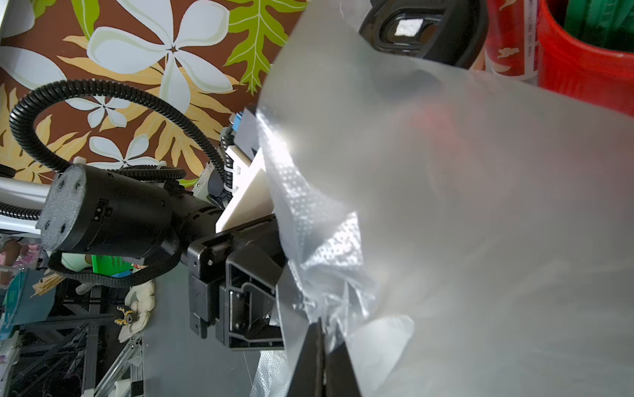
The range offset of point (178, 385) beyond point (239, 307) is 0.38 m.
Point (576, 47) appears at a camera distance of 0.13 m.
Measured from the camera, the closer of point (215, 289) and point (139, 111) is point (215, 289).
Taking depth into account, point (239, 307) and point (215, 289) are 0.02 m apart.
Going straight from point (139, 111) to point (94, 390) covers 0.81 m.
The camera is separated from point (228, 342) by 0.16 m.
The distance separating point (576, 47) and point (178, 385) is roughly 0.74 m.
